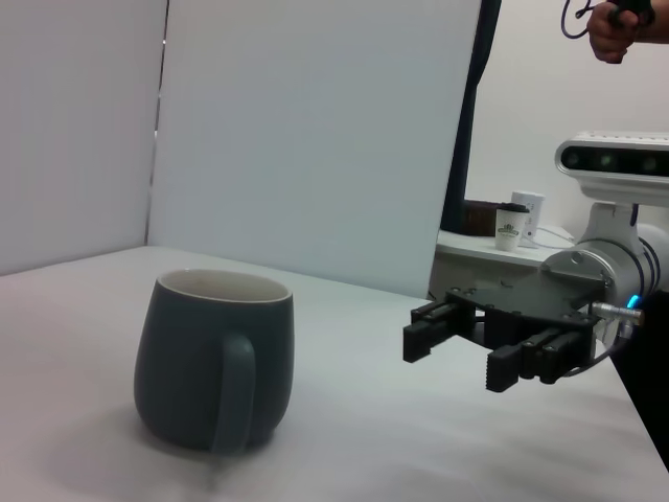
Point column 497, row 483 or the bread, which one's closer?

I don't see any bread in this image.

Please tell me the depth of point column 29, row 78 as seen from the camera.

Around 0.672 meters.

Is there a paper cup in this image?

Yes

